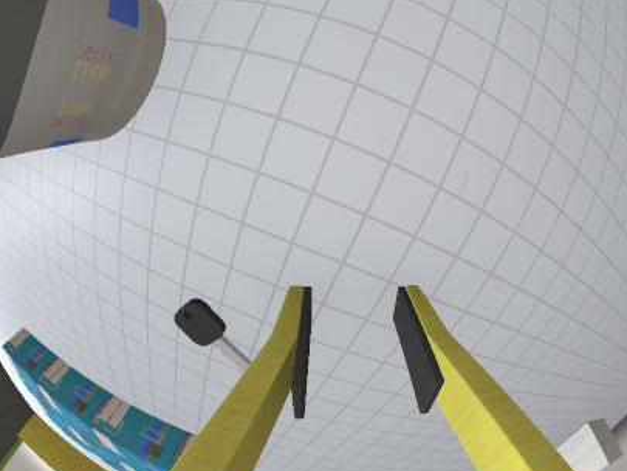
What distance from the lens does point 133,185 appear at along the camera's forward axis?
80mm

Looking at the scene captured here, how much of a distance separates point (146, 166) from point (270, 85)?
5.0cm

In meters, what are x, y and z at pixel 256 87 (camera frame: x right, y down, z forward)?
(-0.016, -0.042, 0.067)

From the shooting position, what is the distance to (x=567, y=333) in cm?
8.4

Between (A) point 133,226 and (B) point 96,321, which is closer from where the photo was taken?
(A) point 133,226

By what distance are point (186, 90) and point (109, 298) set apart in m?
0.101

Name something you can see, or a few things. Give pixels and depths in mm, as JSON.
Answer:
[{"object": "key", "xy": [208, 330], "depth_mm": 94}, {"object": "book", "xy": [96, 414], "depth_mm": 117}]

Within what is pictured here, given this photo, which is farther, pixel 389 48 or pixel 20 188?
pixel 20 188

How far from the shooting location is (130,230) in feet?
0.284

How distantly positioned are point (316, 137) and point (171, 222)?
0.056 metres

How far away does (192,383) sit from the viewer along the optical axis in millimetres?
114

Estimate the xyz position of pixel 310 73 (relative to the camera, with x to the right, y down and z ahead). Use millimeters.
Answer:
(-1, -44, 64)

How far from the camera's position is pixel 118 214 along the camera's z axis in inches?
3.34

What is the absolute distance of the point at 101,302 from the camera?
10.3cm

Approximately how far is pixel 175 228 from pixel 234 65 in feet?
0.184

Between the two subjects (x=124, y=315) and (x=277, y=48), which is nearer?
(x=277, y=48)

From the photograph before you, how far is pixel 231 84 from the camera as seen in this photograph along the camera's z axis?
67 mm

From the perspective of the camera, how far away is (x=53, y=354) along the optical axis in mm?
139
